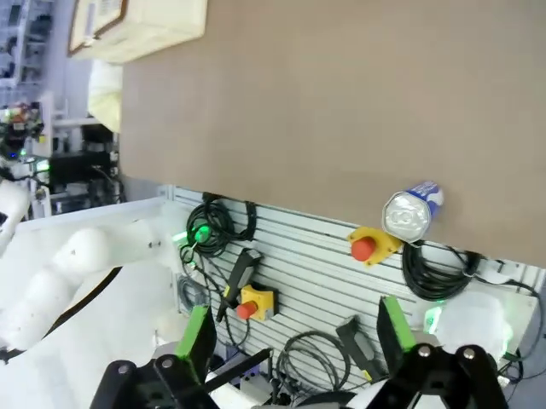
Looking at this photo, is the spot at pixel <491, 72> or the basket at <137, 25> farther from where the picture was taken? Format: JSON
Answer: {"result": "basket at <137, 25>"}
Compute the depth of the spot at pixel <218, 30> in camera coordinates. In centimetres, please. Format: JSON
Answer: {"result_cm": 54.7}
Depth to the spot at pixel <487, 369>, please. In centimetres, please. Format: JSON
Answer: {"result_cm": 7.4}
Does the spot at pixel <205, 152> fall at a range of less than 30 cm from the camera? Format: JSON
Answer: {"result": false}
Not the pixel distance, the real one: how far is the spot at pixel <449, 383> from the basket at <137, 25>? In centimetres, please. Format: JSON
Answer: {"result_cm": 64.4}
